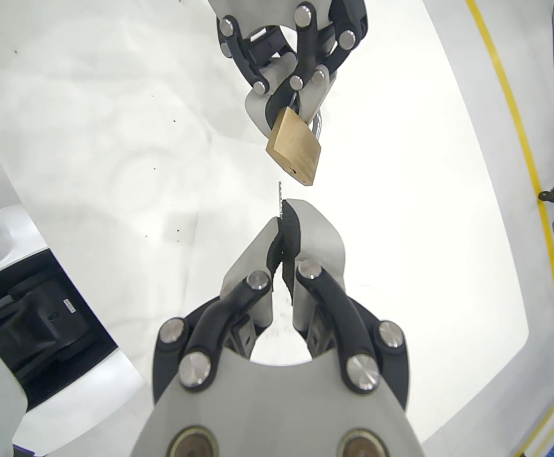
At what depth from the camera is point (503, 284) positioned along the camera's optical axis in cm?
39.3

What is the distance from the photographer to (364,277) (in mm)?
322

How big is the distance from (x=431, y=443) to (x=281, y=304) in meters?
1.965

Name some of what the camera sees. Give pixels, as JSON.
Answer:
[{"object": "lock", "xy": [294, 153]}, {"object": "key", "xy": [279, 198]}]

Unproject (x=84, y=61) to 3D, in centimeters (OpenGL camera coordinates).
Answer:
(-21.1, 18.3, -21.5)

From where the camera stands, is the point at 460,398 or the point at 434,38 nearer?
the point at 434,38

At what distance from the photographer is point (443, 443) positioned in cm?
141.0

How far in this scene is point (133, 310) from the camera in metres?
0.260

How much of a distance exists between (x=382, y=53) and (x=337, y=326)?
37.8cm

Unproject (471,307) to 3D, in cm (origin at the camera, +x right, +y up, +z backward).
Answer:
(33.5, -13.6, -37.9)

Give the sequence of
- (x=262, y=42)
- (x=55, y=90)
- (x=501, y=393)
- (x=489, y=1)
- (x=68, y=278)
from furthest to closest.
(x=501, y=393)
(x=489, y=1)
(x=68, y=278)
(x=55, y=90)
(x=262, y=42)

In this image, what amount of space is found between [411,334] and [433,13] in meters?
1.691

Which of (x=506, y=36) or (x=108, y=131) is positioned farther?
(x=506, y=36)

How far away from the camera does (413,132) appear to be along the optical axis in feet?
1.045

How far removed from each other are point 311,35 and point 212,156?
0.564 ft

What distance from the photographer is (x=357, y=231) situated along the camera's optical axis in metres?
0.312

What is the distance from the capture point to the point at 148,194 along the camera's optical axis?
0.248m

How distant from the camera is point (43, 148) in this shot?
8.56 inches
